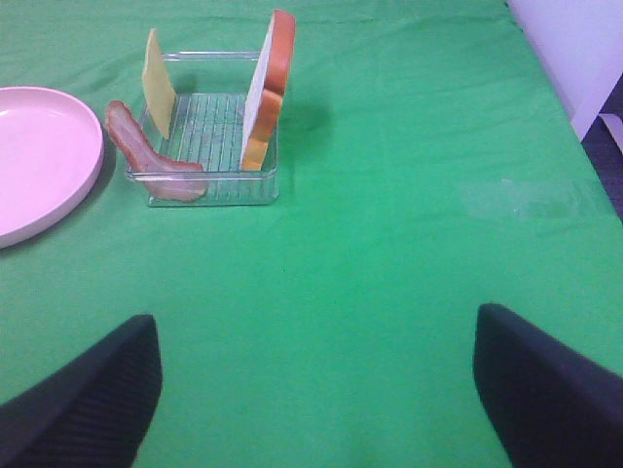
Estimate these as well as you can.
Q1. distance camera the surface at (448, 172)
Measure in centimetres. Digits only.
A1. 49.5

Q2. distance camera the surface at (517, 331)
Measure in centimetres. Digits only.
A2. 10.2

Q3. Depth of the surface at (195, 426) from the viewer (centimetres)? Digits only.
A3. 33.5

